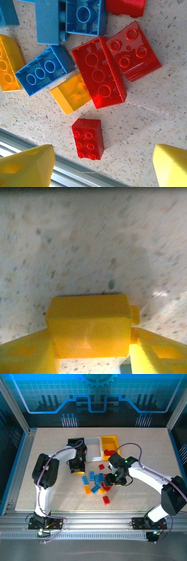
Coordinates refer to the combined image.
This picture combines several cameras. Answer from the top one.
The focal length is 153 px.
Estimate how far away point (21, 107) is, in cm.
22.7
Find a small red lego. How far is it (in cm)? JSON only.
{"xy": [88, 138], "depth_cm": 17.7}
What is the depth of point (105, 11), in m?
0.129
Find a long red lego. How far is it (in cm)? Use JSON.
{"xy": [99, 72], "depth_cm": 14.3}
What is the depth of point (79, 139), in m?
0.187
